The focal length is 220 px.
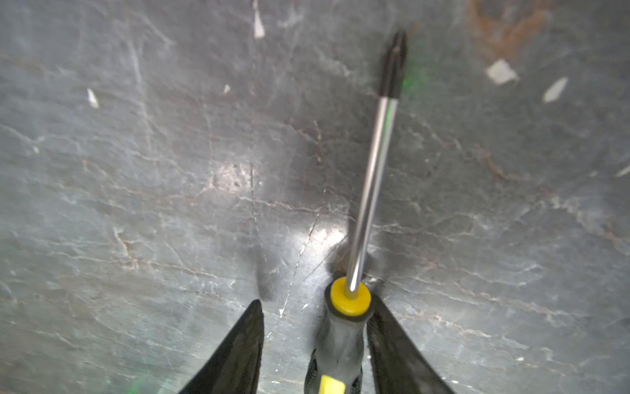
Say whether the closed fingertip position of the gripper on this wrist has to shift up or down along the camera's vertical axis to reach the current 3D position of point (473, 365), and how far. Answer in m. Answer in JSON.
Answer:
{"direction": "down", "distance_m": 0.031}

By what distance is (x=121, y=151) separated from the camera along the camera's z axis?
71mm

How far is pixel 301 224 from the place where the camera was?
0.255 ft

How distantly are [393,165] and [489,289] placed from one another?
0.209 feet

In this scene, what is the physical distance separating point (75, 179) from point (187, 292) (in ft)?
0.193

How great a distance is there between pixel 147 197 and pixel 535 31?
0.118m

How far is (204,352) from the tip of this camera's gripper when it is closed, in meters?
0.077

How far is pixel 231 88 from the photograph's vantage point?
59 millimetres

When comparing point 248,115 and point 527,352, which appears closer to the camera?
point 248,115

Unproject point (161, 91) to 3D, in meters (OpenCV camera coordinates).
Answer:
(-0.043, -0.025, 0.061)

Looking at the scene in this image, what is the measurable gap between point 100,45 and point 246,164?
0.046m

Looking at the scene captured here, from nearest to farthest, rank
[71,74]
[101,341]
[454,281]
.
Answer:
[71,74]
[454,281]
[101,341]

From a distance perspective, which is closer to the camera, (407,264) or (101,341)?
(407,264)

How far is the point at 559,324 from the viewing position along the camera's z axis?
90 mm

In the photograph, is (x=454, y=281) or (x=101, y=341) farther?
(x=101, y=341)

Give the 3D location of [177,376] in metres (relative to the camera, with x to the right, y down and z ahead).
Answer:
(-0.088, 0.113, 0.141)

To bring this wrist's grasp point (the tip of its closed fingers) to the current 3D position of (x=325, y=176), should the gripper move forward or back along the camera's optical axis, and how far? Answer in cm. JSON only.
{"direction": "back", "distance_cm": 2.6}

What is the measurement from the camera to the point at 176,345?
12.3cm

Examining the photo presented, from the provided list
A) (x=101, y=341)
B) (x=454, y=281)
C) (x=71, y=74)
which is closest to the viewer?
(x=71, y=74)

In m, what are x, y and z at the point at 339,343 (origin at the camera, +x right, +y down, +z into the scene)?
(0.009, 0.052, 0.079)

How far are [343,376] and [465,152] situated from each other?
8.6 cm

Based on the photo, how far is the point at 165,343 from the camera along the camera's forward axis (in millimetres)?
123

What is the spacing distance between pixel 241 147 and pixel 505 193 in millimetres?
81

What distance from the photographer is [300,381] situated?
131 millimetres

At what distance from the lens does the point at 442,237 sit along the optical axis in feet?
0.247

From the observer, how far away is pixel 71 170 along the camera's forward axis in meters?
0.076

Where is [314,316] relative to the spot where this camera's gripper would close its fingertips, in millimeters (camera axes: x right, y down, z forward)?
(1, 4, 7)
